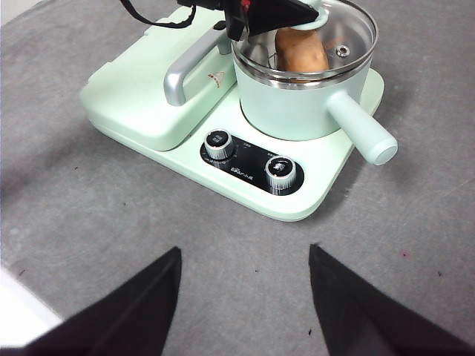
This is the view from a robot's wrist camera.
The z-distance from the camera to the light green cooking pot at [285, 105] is 35.1 cm.
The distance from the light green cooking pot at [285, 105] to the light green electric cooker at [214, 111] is 12.1 cm.
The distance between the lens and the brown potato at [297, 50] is 36.3 cm.
